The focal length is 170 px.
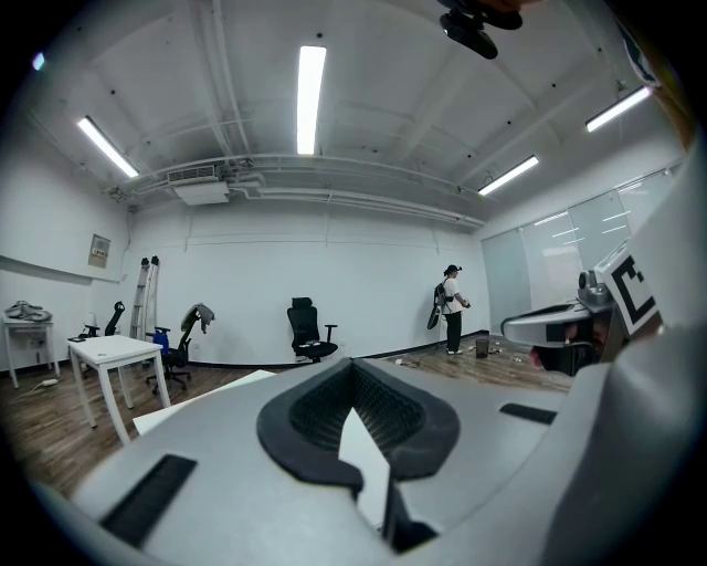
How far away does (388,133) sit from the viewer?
215.4 cm

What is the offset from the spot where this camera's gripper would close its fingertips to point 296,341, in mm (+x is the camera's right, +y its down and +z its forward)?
(-782, 801, 2084)

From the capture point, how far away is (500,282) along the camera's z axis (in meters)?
3.206

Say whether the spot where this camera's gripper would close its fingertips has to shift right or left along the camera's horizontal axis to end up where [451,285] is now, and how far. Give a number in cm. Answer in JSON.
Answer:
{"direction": "right", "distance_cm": 178.0}

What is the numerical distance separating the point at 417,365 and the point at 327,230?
9.025 ft

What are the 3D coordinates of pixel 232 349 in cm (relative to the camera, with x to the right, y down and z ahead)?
(-189.8, 111.3, 221.0)

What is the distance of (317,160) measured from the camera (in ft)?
7.881

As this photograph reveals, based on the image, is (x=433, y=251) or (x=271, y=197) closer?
(x=271, y=197)

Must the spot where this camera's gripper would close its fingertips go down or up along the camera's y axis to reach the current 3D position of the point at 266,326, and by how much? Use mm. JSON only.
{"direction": "down", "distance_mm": 686}

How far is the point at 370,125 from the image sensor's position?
2.043 metres

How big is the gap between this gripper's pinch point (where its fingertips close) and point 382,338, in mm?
3041

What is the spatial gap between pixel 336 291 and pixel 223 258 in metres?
1.993

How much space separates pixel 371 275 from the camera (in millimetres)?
3005

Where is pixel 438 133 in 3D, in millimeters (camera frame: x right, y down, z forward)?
(1499, -2565, 2154)

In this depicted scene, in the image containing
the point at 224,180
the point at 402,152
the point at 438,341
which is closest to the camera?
the point at 224,180

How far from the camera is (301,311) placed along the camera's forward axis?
8.031 ft

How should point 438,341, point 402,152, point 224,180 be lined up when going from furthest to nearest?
1. point 438,341
2. point 402,152
3. point 224,180

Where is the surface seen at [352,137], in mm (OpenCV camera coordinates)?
(16, -2379, 2287)

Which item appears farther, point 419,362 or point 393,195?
point 393,195

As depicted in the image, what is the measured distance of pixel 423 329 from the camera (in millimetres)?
3157

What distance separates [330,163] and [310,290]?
2.186 m

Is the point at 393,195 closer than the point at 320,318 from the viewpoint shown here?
No

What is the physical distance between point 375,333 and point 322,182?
2897 millimetres

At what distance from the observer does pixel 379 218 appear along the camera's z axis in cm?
323.9

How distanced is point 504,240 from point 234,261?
5600 millimetres

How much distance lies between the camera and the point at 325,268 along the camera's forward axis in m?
2.811

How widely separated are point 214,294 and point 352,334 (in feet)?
7.861
